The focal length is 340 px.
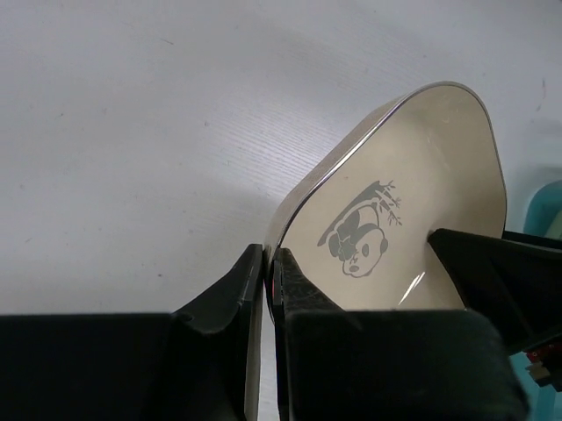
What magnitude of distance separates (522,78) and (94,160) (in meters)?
0.499

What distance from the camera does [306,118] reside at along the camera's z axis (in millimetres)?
350

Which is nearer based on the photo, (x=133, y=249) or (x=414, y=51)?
(x=133, y=249)

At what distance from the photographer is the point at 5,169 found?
0.280 meters

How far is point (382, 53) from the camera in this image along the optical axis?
37.3 centimetres

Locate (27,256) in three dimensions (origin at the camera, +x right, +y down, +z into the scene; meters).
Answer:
(-0.214, 0.034, 0.285)

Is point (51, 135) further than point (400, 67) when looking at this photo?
No

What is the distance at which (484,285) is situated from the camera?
192 mm

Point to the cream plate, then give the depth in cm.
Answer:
(413, 193), 19.8 cm

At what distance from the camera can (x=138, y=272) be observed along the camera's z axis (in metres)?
0.308

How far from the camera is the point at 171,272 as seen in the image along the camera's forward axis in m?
0.316

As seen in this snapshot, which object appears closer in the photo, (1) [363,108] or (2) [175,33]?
(2) [175,33]

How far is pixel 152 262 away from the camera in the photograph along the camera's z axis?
311mm

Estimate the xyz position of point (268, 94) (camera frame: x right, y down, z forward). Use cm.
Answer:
(-1.5, -12.0, 33.9)

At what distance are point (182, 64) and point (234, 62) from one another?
49 millimetres

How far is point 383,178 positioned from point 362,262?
48 mm

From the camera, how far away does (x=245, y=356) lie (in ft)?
0.238

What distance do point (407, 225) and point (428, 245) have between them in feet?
0.088
